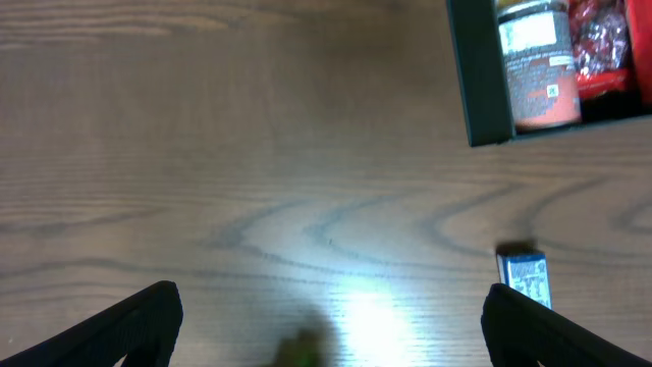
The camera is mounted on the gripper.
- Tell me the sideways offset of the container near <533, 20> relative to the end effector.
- right 16.0 centimeters
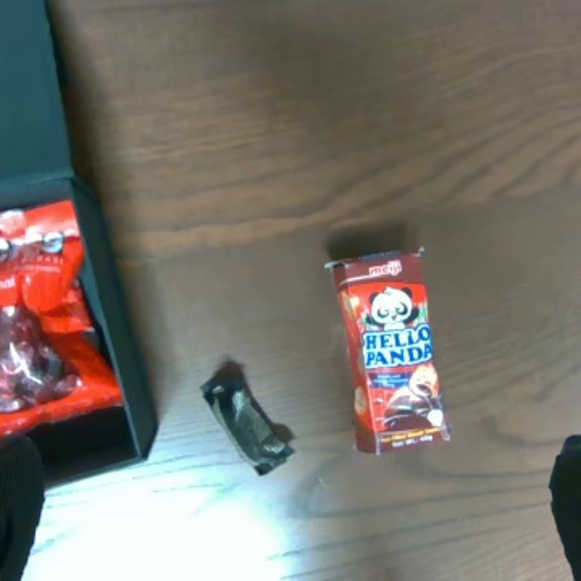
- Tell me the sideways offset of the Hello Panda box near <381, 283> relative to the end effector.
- right 6.0 centimeters
